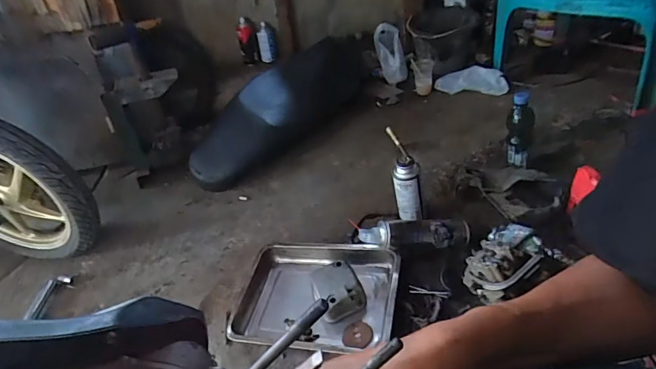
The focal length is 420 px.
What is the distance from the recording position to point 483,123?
1299 mm

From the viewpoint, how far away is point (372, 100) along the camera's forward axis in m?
1.586

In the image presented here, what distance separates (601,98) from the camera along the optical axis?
1.309 metres

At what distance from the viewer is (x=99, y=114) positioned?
1471mm

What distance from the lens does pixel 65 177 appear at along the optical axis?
98.8 cm

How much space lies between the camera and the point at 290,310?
0.924 meters

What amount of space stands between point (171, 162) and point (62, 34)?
50.7 cm

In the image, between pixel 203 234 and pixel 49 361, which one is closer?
pixel 49 361

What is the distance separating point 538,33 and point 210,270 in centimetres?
155.1

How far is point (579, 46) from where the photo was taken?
1.553 m

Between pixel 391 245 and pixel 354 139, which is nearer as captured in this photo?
pixel 391 245

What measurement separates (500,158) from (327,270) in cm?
61.7

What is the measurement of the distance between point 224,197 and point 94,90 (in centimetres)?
59.7

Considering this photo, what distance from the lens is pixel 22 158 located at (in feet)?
3.076

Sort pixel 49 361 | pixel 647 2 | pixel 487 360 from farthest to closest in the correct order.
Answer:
pixel 647 2
pixel 487 360
pixel 49 361

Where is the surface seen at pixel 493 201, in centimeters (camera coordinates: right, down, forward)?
(39.5, 4.1, 99.7)

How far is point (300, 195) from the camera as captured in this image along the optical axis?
1251 millimetres

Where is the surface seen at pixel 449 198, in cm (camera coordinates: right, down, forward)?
(32.1, 3.7, 110.1)

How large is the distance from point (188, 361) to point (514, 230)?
749mm

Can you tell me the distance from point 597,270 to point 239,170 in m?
1.140

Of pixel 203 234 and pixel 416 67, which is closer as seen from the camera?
pixel 203 234

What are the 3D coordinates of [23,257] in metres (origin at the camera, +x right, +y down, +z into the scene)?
(-0.879, 0.211, 1.200)

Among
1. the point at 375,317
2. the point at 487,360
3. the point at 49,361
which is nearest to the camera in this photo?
the point at 49,361
